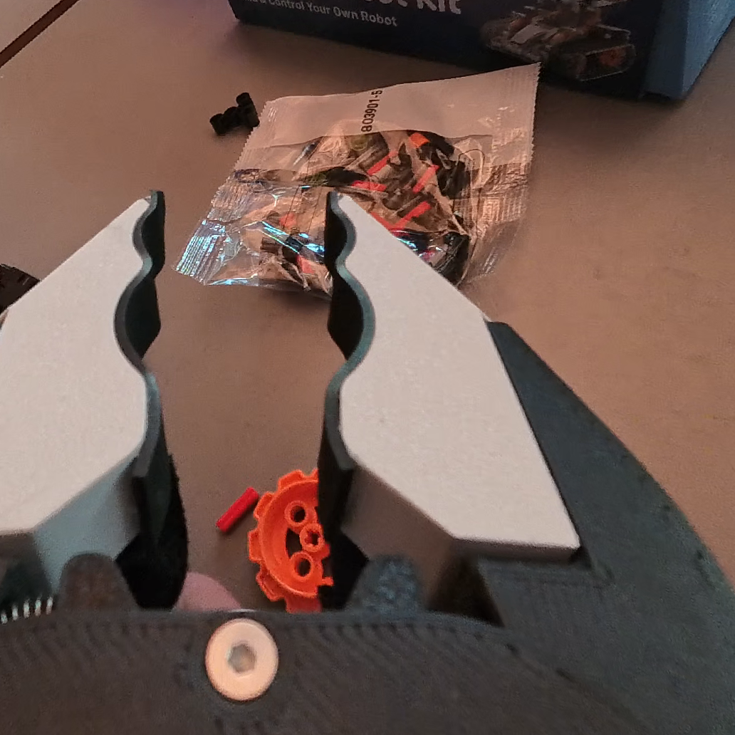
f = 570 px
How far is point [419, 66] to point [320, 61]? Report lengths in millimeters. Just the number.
53
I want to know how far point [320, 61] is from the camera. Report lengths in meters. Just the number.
0.281
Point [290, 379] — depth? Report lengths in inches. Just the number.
8.3
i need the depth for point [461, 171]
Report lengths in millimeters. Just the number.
229
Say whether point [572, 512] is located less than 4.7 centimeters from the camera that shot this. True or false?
false
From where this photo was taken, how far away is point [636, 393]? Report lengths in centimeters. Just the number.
19.5
